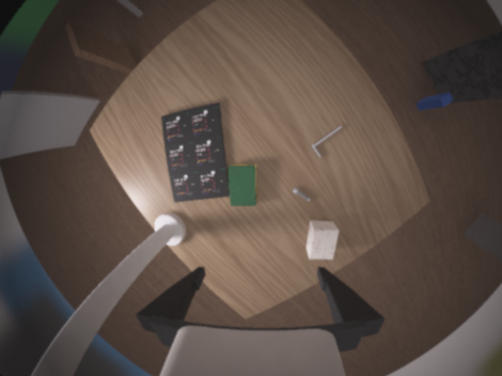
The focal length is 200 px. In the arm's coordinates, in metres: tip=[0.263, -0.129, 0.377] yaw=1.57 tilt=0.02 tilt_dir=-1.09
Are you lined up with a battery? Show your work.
Battery: pixel (301, 193)
Going straight down, the gripper lands at: (269, 187)
Offset right in the picture ≈ 0.073 m
Offset up in the picture ≈ -0.013 m
Picture right, in the arm's axes = (cos(yaw), sin(yaw)) = (cos(1.57), sin(1.57)) = (0.001, 1.000)
Picture up, in the arm's axes = (-sin(yaw), cos(yaw)) = (-1.000, 0.001)
Move = offset right × picture right + offset up × picture up = 0.073 × (0.001, 1.000) + (-0.013) × (-1.000, 0.001) = (0.013, 0.073) m
Goal = tip + move = (0.263, -0.129) + (0.013, 0.073) = (0.276, -0.056) m
Distance to move = √(0.013² + 0.073²) = 0.074 m
Lined up (within 0.02 m)? 0.074 ≥ 0.02, so no
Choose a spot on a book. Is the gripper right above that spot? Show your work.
Book: pixel (195, 153)
Going straight down, the gripper lands at: (269, 187)
Offset right in the picture ≈ -0.166 m
Offset up in the picture ≈ 0.085 m
Picture right, in the arm's axes = (cos(yaw), sin(yaw)) = (cos(1.57), sin(1.57)) = (0.001, 1.000)
Picture up, in the arm's axes = (-sin(yaw), cos(yaw)) = (-1.000, 0.001)
Move = offset right × picture right + offset up × picture up = -0.166 × (0.001, 1.000) + 0.085 × (-1.000, 0.001) = (-0.085, -0.166) m
Goal = tip + move = (0.263, -0.129) + (-0.085, -0.166) = (0.178, -0.295) m
Distance to move = √((-0.085)² + (-0.166)²) = 0.186 m
Lined up (within 0.02 m)? 0.186 ≥ 0.02, so no
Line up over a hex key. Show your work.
Hex key: pixel (323, 139)
Going straight down, the gripper lands at: (269, 187)
Offset right in the picture ≈ 0.119 m
Offset up in the picture ≈ 0.111 m
Picture right, in the arm's axes = (cos(yaw), sin(yaw)) = (cos(1.57), sin(1.57)) = (0.001, 1.000)
Picture up, in the arm's axes = (-sin(yaw), cos(yaw)) = (-1.000, 0.001)
Move = offset right × picture right + offset up × picture up = 0.119 × (0.001, 1.000) + 0.111 × (-1.000, 0.001) = (-0.111, 0.119) m
Goal = tip + move = (0.263, -0.129) + (-0.111, 0.119) = (0.152, -0.010) m
Distance to move = √((-0.111)² + 0.119²) = 0.163 m
Already lined up (within 0.02 m)? 0.163 ≥ 0.02, so no
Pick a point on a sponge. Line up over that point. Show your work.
Sponge: pixel (242, 185)
Going straight down, the gripper lands at: (269, 187)
Offset right in the picture ≈ -0.057 m
Offset up in the picture ≈ 0.011 m
Picture right, in the arm's axes = (cos(yaw), sin(yaw)) = (cos(1.57), sin(1.57)) = (0.001, 1.000)
Picture up, in the arm's axes = (-sin(yaw), cos(yaw)) = (-1.000, 0.001)
Move = offset right × picture right + offset up × picture up = -0.057 × (0.001, 1.000) + 0.011 × (-1.000, 0.001) = (-0.011, -0.057) m
Goal = tip + move = (0.263, -0.129) + (-0.011, -0.057) = (0.252, -0.186) m
Distance to move = √((-0.011)² + (-0.057)²) = 0.058 m
Already lined up (within 0.02 m)? 0.058 ≥ 0.02, so no
